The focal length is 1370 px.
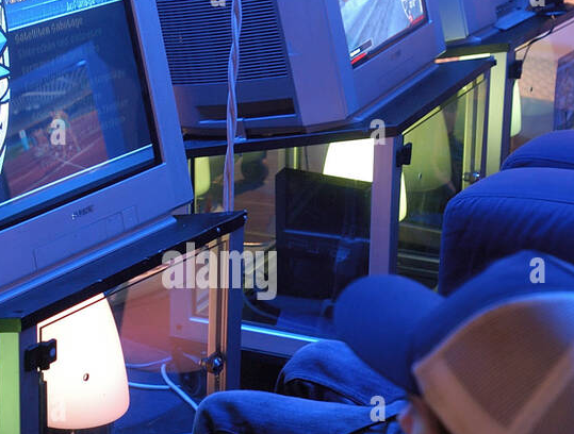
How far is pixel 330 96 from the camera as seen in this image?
259 centimetres

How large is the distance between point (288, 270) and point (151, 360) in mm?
695

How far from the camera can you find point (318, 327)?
2783mm

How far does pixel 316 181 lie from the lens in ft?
8.82

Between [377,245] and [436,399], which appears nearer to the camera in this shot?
[436,399]

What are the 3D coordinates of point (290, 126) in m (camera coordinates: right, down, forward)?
(0.01, -0.17, 2.64)

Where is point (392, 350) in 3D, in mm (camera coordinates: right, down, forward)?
(82, 104, 1071)

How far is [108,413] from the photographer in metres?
2.02

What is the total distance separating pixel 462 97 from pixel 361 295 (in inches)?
74.3

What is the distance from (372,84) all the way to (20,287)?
3.55 feet

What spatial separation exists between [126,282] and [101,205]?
13 cm

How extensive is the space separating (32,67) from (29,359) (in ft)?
1.32

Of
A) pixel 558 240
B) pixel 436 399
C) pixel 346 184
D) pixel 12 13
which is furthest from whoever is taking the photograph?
pixel 346 184

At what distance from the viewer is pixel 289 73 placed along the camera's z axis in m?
2.60

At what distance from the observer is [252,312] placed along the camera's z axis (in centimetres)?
283

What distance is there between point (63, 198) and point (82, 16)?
260 millimetres

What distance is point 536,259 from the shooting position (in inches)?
40.5

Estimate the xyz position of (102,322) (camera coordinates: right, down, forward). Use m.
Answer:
(-0.27, 0.15, 1.96)

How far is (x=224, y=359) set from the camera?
2.22 metres

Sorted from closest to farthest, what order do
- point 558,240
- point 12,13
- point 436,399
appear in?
point 436,399, point 12,13, point 558,240

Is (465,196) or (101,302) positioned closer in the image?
(101,302)

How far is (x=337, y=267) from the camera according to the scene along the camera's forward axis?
277cm

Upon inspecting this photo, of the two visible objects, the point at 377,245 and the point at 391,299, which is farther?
the point at 377,245
